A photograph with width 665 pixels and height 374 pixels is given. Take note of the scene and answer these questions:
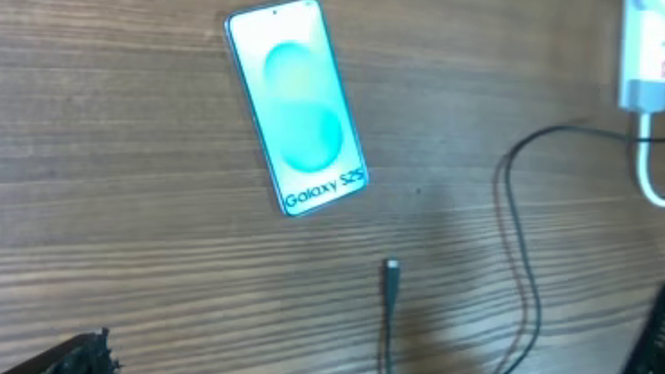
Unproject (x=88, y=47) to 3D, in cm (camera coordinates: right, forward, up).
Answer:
(-14.3, 36.0, 8.3)

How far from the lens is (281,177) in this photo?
414mm

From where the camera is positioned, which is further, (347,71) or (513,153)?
(513,153)

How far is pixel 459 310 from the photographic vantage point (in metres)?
0.506

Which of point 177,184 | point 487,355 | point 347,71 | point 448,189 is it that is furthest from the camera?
point 487,355

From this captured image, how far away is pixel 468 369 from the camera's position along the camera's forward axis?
51.7 centimetres

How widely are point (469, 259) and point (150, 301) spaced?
26.3 centimetres

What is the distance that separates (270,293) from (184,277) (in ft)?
0.205

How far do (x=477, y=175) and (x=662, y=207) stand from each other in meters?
0.277

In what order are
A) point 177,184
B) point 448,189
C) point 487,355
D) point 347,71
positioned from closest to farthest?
point 177,184 → point 347,71 → point 448,189 → point 487,355

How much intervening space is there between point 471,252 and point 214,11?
0.947ft

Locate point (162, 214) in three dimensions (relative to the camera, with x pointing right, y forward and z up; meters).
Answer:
(-0.107, 0.389, -0.018)

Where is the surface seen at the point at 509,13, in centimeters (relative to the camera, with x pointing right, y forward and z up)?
(15.7, 49.7, 15.4)

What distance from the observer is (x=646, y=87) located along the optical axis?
1.821ft

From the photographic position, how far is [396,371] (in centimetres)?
48.2

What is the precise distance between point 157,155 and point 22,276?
102mm

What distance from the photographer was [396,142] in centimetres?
45.9

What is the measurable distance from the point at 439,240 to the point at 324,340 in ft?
0.412

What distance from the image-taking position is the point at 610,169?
57.5cm

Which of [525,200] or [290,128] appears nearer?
[290,128]

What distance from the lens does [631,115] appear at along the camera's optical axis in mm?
584

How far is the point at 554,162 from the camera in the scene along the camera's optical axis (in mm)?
539
